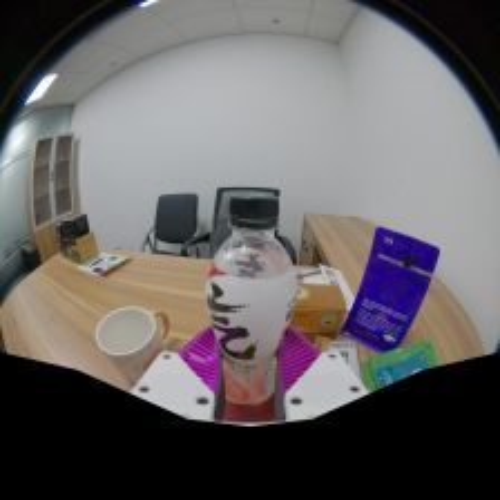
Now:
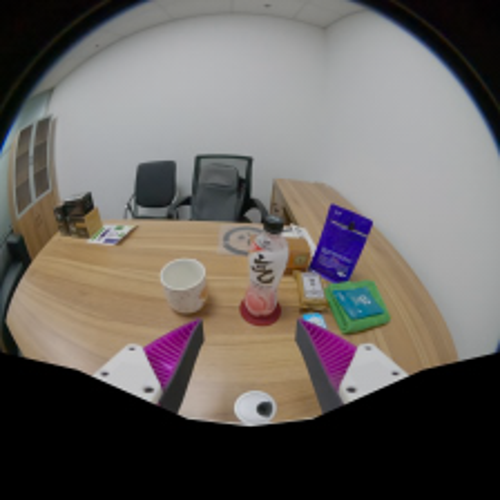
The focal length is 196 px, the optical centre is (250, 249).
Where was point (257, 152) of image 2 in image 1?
[286, 186]
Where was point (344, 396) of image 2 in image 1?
on the gripper
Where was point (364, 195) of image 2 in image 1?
[406, 225]
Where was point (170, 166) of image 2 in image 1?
[192, 199]
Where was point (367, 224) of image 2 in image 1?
[433, 255]
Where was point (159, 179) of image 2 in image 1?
[180, 213]
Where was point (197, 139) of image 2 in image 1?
[221, 171]
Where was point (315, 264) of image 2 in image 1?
[352, 325]
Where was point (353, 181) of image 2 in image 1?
[392, 210]
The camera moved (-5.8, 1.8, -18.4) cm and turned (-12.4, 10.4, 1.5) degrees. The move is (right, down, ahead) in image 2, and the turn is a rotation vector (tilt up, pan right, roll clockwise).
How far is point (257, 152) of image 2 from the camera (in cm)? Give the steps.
Match in image 1: (286, 186)
Lens distortion: too large to triangulate
Estimated depth ≈ 155.3 cm
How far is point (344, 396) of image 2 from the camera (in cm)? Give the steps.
Match in image 1: it moves with the camera, so can't triangulate
Estimated depth ≈ 5.7 cm
